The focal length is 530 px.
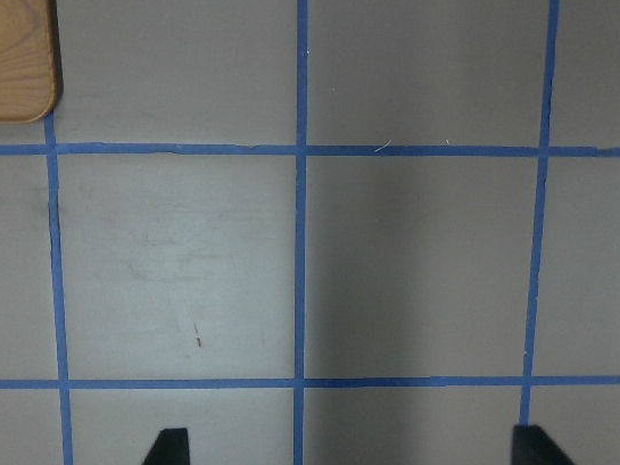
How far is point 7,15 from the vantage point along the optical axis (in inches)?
19.31

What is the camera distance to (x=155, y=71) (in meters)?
0.504

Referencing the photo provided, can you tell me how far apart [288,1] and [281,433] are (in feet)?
1.423

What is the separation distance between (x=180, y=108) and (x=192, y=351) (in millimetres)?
244

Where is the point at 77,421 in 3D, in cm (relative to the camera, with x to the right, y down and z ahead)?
(-24.1, 19.6, 54.0)

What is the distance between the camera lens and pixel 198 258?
526 mm

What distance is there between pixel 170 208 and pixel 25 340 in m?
0.201

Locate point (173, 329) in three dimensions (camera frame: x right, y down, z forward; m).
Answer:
(-0.139, 0.099, 0.533)

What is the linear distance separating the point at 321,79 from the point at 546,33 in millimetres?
223

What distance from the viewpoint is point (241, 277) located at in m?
0.530

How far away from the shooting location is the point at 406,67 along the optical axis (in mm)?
514

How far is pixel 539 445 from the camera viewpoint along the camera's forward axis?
0.426ft

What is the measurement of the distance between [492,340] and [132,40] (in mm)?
466

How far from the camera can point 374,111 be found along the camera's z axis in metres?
0.517

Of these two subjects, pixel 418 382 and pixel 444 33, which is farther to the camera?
pixel 418 382

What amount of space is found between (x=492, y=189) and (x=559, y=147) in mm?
78

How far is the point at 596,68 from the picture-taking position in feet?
1.709

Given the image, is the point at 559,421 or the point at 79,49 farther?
the point at 559,421

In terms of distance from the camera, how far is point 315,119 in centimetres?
51.6

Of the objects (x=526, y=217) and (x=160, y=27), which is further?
(x=526, y=217)

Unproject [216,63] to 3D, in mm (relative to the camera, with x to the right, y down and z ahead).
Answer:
(-89, -162, 506)
